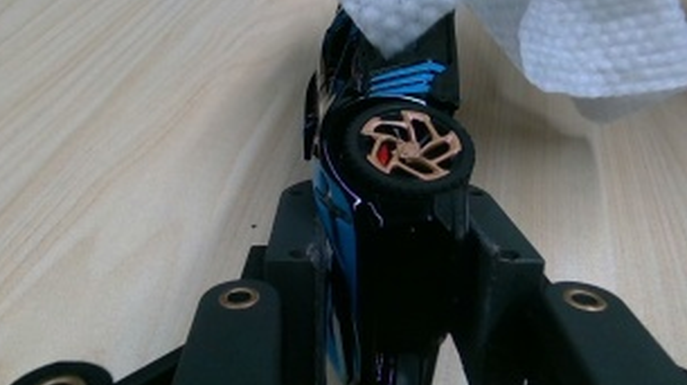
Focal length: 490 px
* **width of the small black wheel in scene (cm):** 1.9
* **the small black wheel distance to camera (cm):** 7.2
